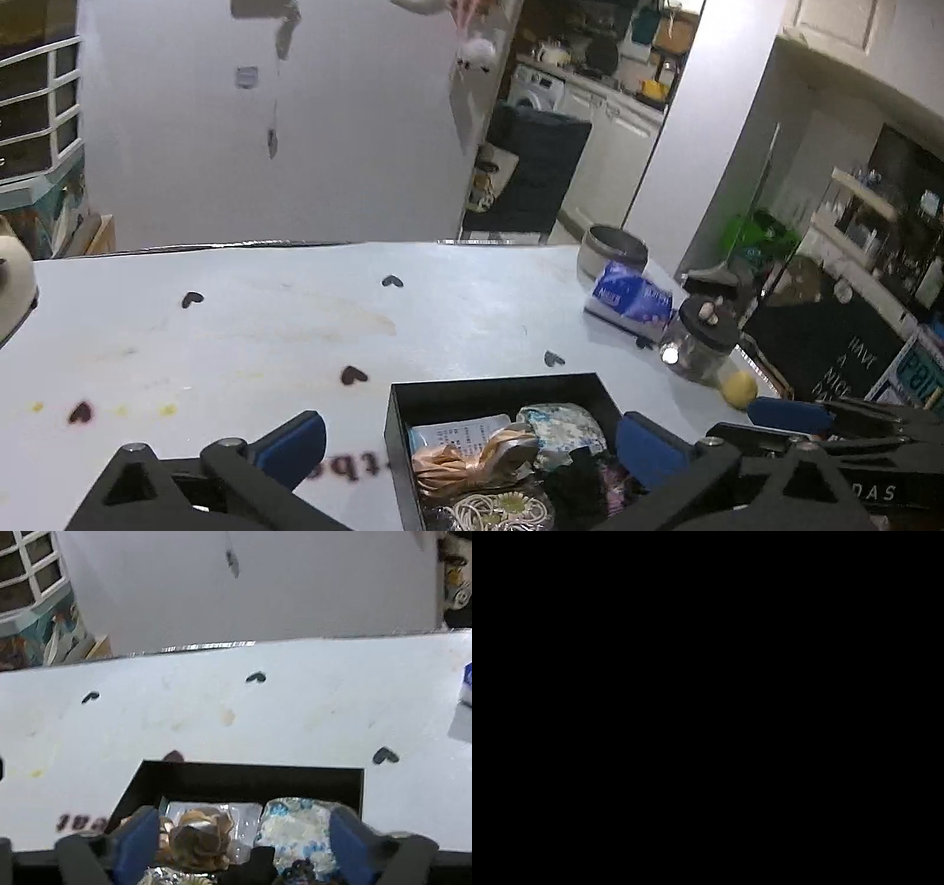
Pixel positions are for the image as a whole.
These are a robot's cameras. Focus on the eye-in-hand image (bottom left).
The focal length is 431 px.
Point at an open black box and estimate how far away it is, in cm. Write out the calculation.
Location: (248, 776)
Edge pixels: (122, 794), (364, 779)
Apparent size = sqrt((364 - 122)**2 + (794 - 779)**2) = 242 px
Real size ~ 20.3 cm
Distance = focal length * real size / apparent size = 431 * 20.3 / 242 = 36.2 cm
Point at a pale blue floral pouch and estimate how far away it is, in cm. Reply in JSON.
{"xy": [297, 828], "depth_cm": 31.6}
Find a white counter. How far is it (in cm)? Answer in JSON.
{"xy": [297, 707], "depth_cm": 51.6}
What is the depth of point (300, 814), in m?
0.331
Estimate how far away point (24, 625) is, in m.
1.081
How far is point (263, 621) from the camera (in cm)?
128.7
